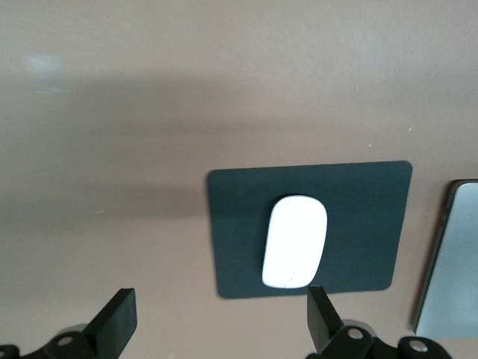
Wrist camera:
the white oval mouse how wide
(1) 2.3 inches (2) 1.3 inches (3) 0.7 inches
(1)
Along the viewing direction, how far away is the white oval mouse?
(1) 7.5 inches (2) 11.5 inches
(2)
